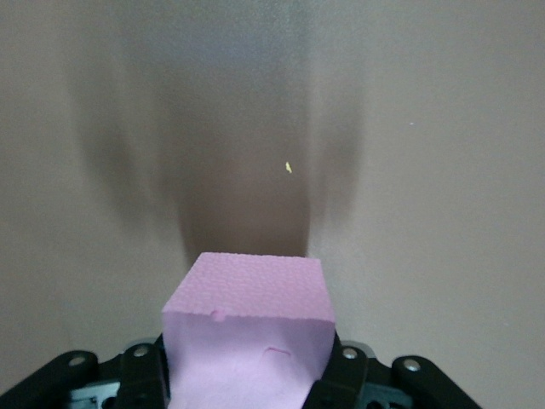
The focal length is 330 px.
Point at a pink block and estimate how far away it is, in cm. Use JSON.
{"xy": [249, 319], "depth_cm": 11.0}
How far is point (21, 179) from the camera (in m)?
0.17
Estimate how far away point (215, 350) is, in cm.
11.4
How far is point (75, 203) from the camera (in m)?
0.18
